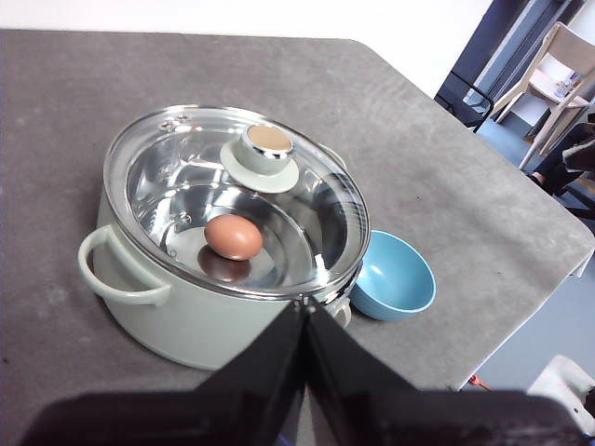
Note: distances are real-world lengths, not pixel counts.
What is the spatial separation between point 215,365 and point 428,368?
10.19 inches

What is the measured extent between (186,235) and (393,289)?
260mm

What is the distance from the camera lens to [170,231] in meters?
0.441

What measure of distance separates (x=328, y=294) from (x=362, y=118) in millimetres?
592

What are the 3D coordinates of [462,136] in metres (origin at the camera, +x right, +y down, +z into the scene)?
(0.378, -0.199, 0.968)

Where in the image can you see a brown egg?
(232, 237)

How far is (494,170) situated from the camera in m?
0.902

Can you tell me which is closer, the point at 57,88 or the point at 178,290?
the point at 178,290

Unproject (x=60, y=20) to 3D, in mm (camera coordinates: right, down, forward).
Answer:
(-385, -330, 694)

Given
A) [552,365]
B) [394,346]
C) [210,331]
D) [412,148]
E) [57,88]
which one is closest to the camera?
[210,331]

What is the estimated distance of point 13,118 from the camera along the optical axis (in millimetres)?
531

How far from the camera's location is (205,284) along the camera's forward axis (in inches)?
11.72

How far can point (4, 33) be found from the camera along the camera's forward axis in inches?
25.20

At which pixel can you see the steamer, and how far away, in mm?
(185, 316), 318 mm

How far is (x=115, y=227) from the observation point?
0.316 metres

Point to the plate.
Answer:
[395, 277]

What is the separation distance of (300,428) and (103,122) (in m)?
0.463

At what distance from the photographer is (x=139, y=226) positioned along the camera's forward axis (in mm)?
314

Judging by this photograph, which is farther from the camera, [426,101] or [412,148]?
[426,101]

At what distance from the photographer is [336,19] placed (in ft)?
3.559
